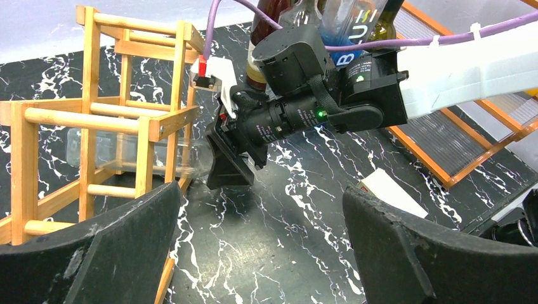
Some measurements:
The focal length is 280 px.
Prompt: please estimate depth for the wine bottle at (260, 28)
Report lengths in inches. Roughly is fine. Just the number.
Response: 20

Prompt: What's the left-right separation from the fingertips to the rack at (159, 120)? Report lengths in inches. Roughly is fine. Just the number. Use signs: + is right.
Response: -3

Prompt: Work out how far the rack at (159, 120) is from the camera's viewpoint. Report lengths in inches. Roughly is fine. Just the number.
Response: 9

